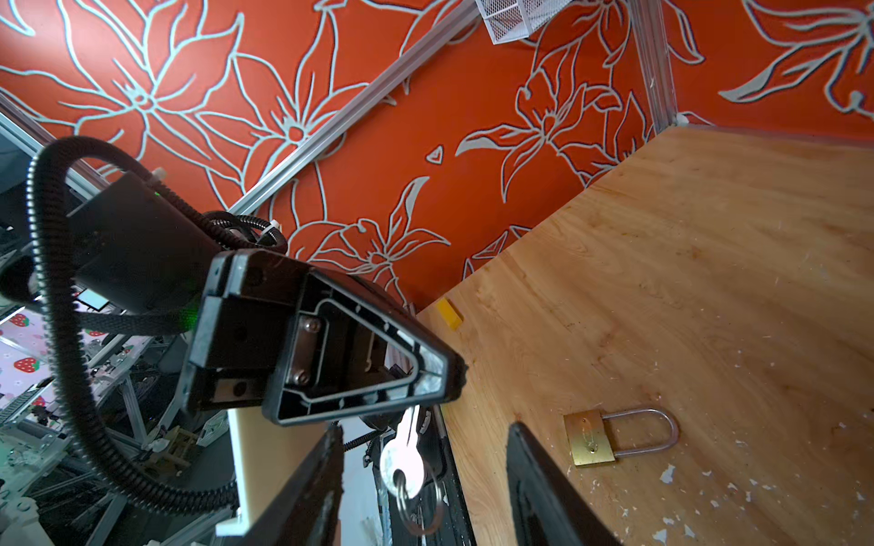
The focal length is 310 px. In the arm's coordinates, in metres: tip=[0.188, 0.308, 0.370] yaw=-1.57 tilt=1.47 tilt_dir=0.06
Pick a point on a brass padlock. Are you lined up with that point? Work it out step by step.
Brass padlock: at (584, 425)
Spot straight below the gripper: below the picture
Gap right in the picture: about 0.019 m
Gap up in the picture: about 0.163 m
Picture right, in the arm's axes = (cos(yaw), sin(yaw)) = (cos(-1.57), sin(-1.57)) = (0.001, -1.000)
Picture up, in the arm's axes = (-sin(yaw), cos(yaw)) = (1.000, 0.001)
Move = gap right * picture right + gap up * picture up = 0.019 * (0.001, -1.000) + 0.163 * (1.000, 0.001) = (0.163, -0.019) m
New position = tip + move = (0.188, 0.308) + (0.163, -0.019) = (0.351, 0.289) m
Distance to move = sqrt(0.163^2 + (-0.019)^2) = 0.164 m
Lined up (within 0.02 m)? 0.164 >= 0.02, so no
